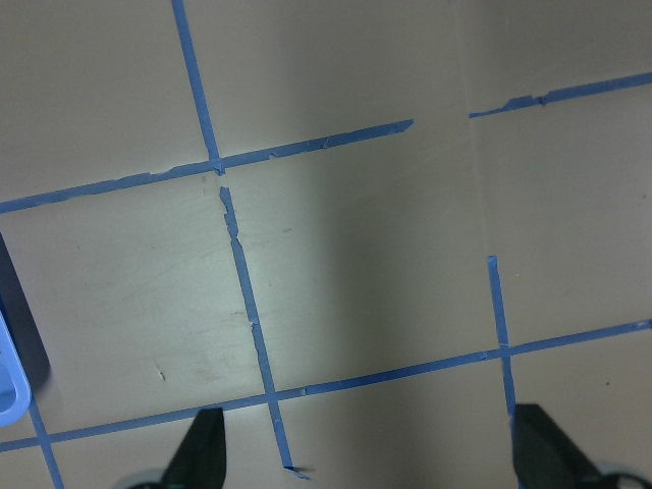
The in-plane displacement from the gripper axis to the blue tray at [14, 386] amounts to 31.1 cm left and 10.6 cm down.
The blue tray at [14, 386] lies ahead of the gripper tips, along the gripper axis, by 27.6 cm.
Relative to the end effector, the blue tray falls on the left.
